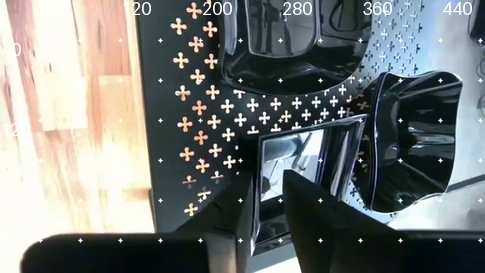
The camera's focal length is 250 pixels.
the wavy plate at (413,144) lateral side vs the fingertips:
Right
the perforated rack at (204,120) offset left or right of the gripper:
3.3 centimetres left
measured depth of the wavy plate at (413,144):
19.4 centimetres
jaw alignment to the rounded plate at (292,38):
1.4 centimetres right and 5.9 centimetres up
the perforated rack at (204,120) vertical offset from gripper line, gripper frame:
1.7 centimetres up
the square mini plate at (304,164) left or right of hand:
Right
